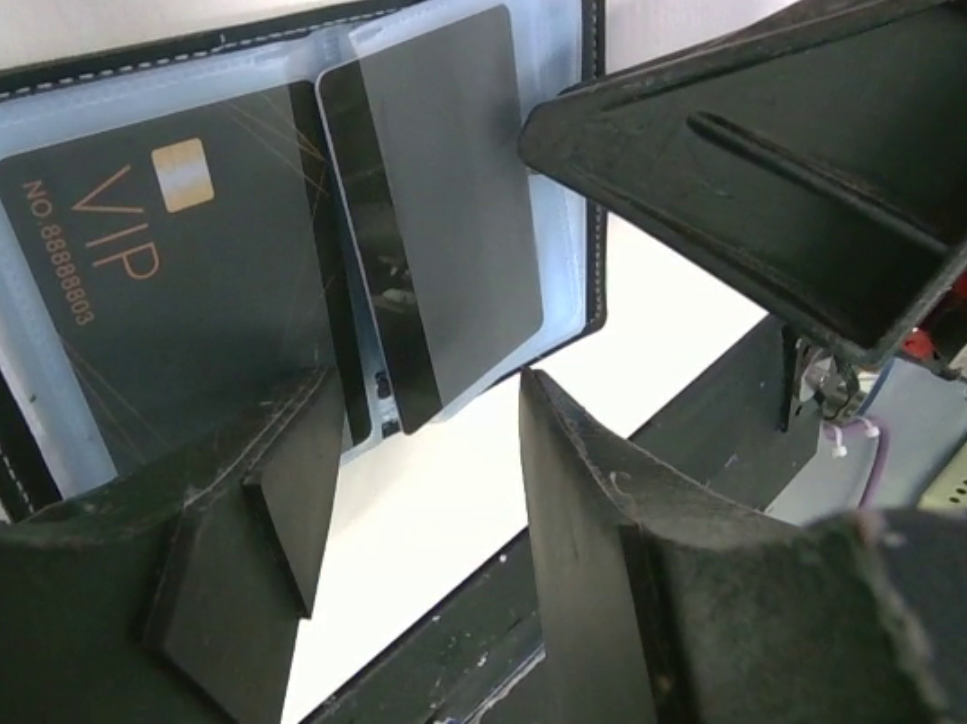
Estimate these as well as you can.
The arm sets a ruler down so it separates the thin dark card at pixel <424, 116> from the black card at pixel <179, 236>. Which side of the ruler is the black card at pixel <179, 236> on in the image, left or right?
Left.
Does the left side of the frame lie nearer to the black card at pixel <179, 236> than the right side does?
Yes.
